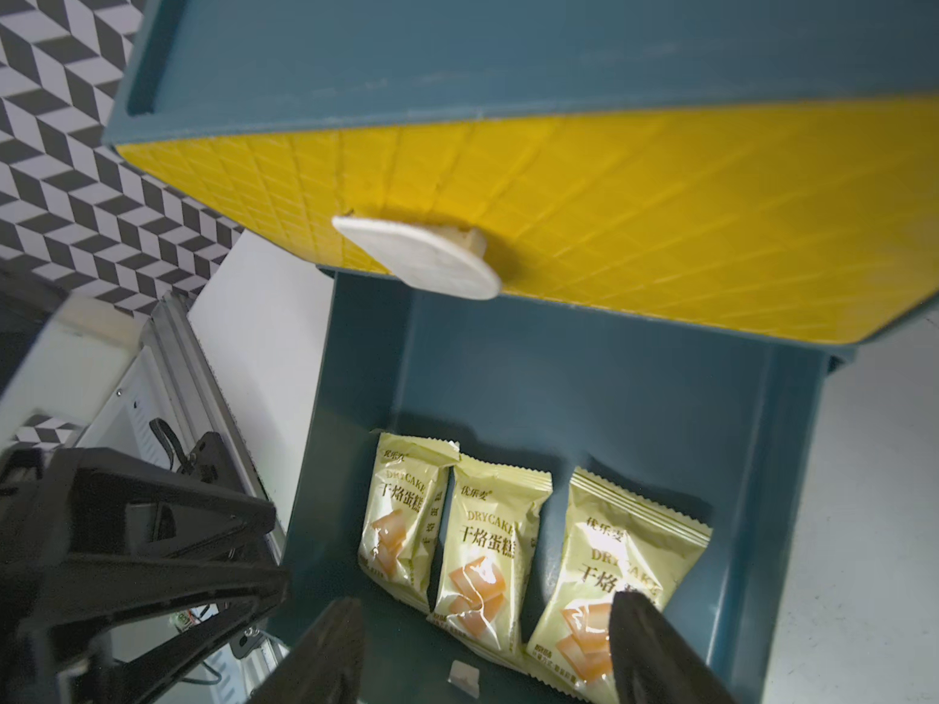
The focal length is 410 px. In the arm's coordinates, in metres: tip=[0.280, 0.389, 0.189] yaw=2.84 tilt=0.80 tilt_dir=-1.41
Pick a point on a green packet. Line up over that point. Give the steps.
Green packet: pixel (412, 461)
Going straight down, the gripper lands at: (550, 538)
Offset right in the picture ≈ -0.069 m
Offset up in the picture ≈ 0.034 m
Picture right, in the arm's axes = (cos(yaw), sin(yaw)) = (cos(2.84), sin(2.84)) = (-0.955, 0.297)
Picture up, in the arm's axes = (-sin(yaw), cos(yaw)) = (-0.297, -0.955)
Move = offset right × picture right + offset up × picture up = -0.069 × (-0.955, 0.297) + 0.034 × (-0.297, -0.955) = (0.056, -0.053) m
Target = tip + move = (0.280, 0.389) + (0.056, -0.053) = (0.336, 0.336) m
Length of the move = √(0.056² + (-0.053)²) = 0.077 m
Lined up to begin with (within 0.02 m)? 0.077 ≥ 0.02, so no
